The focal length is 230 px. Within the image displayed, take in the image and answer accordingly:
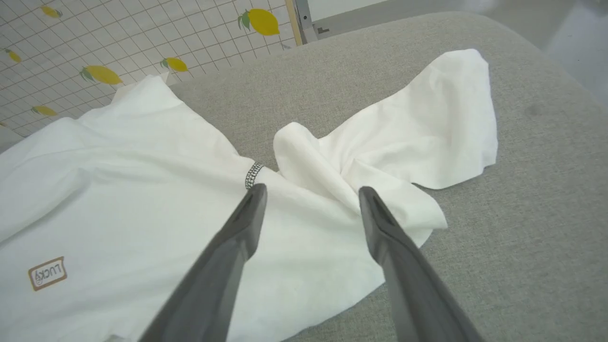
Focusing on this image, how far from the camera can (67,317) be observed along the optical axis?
172 mm

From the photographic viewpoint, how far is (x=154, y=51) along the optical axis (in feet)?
2.455

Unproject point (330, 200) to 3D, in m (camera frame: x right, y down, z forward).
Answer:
(0.018, 0.022, 0.168)

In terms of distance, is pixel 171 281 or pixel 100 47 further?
pixel 100 47

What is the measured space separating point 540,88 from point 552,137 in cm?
6.4

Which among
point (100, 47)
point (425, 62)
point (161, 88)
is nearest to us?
point (425, 62)

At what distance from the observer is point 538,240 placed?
0.156m

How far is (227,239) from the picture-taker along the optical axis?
0.078 metres

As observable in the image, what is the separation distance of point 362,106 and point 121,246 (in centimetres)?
26.0

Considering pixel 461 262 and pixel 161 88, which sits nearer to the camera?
pixel 461 262

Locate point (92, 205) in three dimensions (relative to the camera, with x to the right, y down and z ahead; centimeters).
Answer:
(-21.1, 3.6, 22.7)

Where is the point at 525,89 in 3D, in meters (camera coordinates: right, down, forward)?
(0.219, -0.080, 0.226)

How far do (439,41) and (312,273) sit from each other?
12.04 inches

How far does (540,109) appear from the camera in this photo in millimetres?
210

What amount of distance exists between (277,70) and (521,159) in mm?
278

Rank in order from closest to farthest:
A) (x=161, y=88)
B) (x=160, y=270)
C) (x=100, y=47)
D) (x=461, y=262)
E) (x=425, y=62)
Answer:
(x=461, y=262) < (x=160, y=270) < (x=425, y=62) < (x=161, y=88) < (x=100, y=47)

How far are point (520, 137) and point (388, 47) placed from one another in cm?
17.8

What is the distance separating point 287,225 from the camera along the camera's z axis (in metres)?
0.184

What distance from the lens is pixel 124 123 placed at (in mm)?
278

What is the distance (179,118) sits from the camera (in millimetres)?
273

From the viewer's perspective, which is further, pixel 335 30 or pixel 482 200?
pixel 335 30

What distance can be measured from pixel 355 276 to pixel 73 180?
289 mm

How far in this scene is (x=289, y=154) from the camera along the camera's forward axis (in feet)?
0.584
